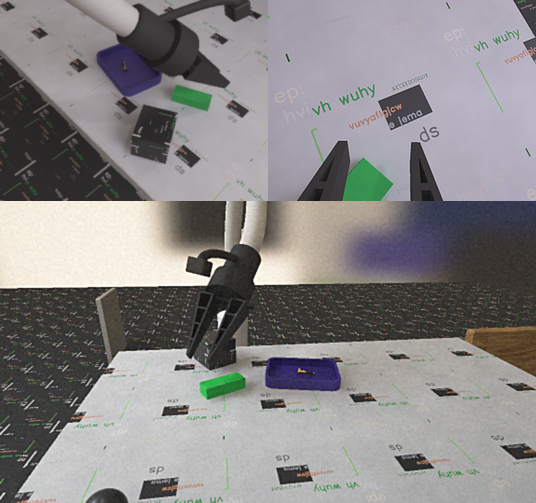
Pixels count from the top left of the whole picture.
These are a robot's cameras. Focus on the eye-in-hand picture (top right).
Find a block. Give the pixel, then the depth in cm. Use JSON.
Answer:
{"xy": [363, 191], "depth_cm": 17.6}

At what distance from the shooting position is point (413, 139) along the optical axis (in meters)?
0.212

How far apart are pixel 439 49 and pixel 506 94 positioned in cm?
7.8

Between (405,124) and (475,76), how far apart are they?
82 millimetres

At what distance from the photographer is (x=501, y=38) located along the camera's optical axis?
24.9 centimetres

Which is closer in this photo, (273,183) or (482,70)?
(273,183)

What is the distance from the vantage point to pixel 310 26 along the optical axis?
22.6 centimetres

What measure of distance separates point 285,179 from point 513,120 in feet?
0.654

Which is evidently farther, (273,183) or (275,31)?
(275,31)

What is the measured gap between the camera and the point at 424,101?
22.2 centimetres

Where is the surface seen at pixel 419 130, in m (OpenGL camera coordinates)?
(0.015, -0.026, -0.214)

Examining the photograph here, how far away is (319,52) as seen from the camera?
0.221 meters

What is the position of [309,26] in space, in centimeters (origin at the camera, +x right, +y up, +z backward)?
(-8.4, 6.7, -22.6)

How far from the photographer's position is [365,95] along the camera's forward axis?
216mm

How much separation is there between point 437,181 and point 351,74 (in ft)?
0.385

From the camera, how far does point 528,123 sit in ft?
0.751

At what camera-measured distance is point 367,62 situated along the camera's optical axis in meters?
0.224
